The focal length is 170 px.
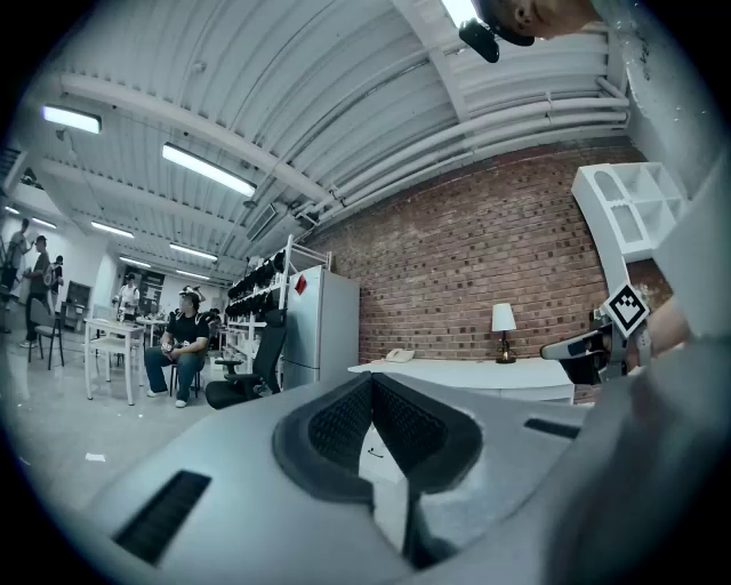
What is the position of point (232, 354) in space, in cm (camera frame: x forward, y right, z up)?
(236.8, -226.9, -109.0)

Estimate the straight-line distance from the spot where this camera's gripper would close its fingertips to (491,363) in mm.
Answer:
1224

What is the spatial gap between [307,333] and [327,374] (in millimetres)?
370

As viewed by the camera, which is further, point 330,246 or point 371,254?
point 330,246

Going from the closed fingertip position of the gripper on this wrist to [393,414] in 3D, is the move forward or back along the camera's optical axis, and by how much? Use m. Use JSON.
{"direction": "back", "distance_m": 0.029}

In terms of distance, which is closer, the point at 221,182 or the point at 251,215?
the point at 221,182

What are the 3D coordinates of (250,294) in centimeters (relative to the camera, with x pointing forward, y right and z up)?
(234.8, -178.5, -6.2)

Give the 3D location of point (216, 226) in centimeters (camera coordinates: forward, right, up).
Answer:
(243.9, -274.3, 115.6)

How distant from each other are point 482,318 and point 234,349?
11.462 feet

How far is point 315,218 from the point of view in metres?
2.30

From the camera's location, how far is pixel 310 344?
128.6 cm

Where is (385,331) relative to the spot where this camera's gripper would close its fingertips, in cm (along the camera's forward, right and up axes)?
(148.0, 16.4, -34.1)

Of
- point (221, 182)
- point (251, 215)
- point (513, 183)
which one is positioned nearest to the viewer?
point (513, 183)

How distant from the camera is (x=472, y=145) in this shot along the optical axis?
1.15m

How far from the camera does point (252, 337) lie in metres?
2.04

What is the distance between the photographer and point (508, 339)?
98.0 cm

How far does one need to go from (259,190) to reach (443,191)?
7.935 ft

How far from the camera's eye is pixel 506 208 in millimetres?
1108

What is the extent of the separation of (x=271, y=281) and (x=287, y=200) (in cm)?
130.8

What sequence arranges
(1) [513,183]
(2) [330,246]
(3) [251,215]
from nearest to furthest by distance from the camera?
1. (1) [513,183]
2. (2) [330,246]
3. (3) [251,215]

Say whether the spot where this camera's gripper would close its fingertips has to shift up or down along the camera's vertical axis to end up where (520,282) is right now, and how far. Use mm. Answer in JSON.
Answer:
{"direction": "up", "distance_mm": 106}

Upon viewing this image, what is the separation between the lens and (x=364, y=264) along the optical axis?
191.1cm

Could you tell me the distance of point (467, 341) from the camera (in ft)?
3.79

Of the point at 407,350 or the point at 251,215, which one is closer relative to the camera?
the point at 407,350

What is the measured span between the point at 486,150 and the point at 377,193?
3.916ft

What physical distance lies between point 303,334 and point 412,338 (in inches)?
36.41

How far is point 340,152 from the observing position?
164.6 cm
